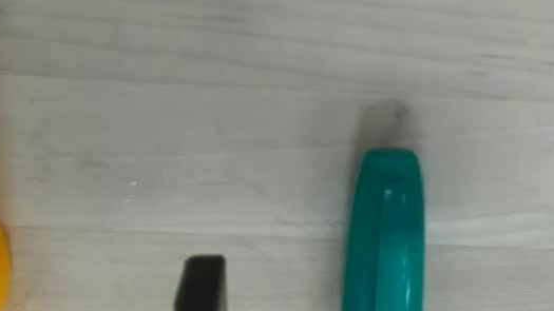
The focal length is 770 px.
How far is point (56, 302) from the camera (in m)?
0.225
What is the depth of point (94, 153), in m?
0.211
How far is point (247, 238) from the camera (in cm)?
22.0
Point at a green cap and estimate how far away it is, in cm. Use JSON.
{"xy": [383, 267], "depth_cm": 20.7}
